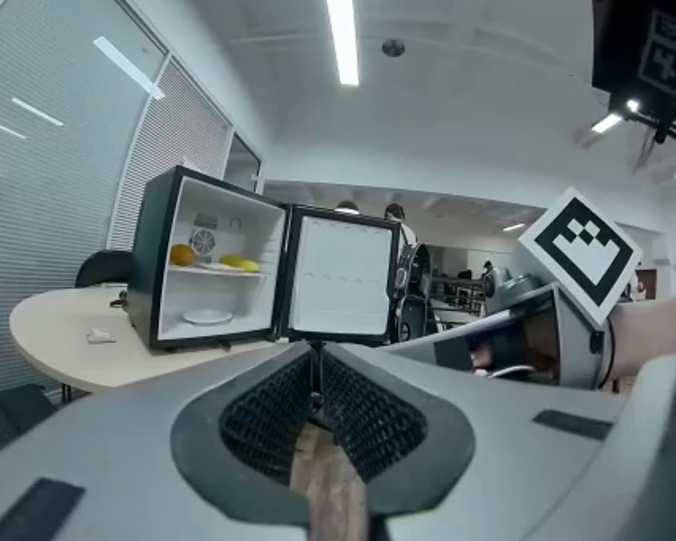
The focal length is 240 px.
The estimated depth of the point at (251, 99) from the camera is 2275 mm.
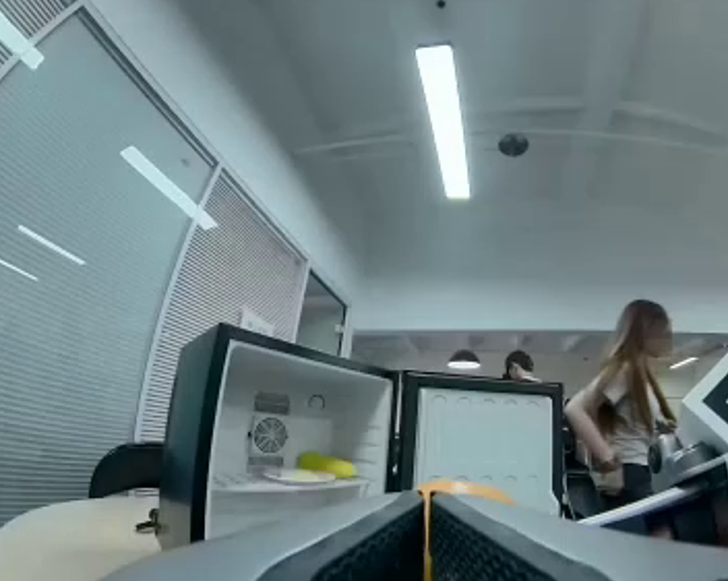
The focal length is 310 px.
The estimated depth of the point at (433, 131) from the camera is 1906 mm.
